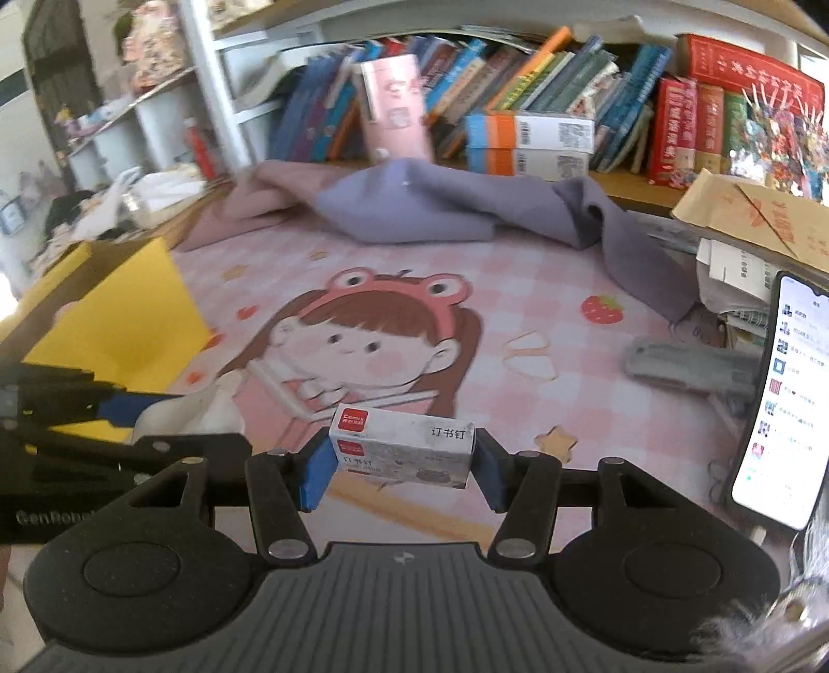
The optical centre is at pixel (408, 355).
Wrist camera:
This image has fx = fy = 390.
Prompt: Determine the vector, in inches, from the camera's origin to the eraser, with components along x right, y down, z forward.
Response: (-3.7, 1.1, 6.1)

